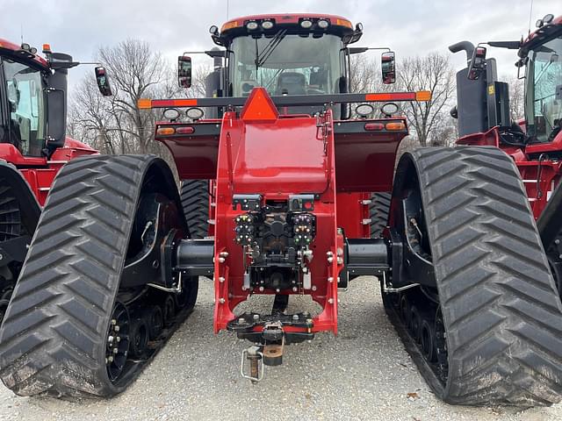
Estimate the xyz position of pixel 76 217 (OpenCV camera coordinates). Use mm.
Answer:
(-1298, 42, 2756)

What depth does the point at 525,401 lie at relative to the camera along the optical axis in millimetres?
2352

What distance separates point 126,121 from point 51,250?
33186 millimetres

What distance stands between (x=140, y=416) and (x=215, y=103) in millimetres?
2325

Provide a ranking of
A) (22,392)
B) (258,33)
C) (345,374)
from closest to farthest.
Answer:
(22,392)
(345,374)
(258,33)

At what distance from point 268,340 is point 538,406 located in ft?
5.26

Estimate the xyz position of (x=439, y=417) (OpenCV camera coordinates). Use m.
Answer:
(0.94, 1.23, 2.56)

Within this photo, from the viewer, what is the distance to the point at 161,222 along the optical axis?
342cm

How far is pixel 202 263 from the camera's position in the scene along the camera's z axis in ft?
11.1

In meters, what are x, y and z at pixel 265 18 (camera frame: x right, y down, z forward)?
(-0.17, -2.12, 4.80)

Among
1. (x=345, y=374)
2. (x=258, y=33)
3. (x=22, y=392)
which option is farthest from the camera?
(x=258, y=33)

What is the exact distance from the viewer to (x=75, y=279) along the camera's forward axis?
101 inches

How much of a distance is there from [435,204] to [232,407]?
180cm

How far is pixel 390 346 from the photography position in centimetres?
368

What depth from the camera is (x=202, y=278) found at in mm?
6609

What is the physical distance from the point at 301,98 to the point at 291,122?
288mm

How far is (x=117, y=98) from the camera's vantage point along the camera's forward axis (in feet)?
102

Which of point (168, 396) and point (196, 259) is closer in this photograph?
point (168, 396)

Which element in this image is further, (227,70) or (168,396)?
(227,70)

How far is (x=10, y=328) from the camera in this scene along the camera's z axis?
246 cm

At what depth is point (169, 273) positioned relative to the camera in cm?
335

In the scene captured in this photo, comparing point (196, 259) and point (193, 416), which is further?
point (196, 259)

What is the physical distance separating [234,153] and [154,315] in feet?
5.31
